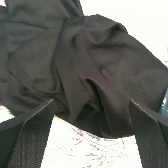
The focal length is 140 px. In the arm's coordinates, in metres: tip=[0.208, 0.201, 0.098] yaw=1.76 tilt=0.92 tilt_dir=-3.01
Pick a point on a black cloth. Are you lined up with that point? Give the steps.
Black cloth: at (85, 70)
Where the gripper would land, going straight down: (89, 100)
Offset right in the picture ≈ -0.005 m
Offset up in the picture ≈ 0.044 m
Picture right, in the arm's axes = (cos(yaw), sin(yaw)) = (cos(1.76), sin(1.76)) = (-0.188, 0.982)
Picture up, in the arm's axes = (-sin(yaw), cos(yaw)) = (-0.982, -0.188)
Move = offset right × picture right + offset up × picture up = -0.005 × (-0.188, 0.982) + 0.044 × (-0.982, -0.188) = (-0.042, -0.013) m
Target = tip + move = (0.208, 0.201) + (-0.042, -0.013) = (0.166, 0.188) m
Distance to move = √((-0.042)² + (-0.013)²) = 0.044 m
Lined up (within 0.02 m)? 0.044 ≥ 0.02, so no
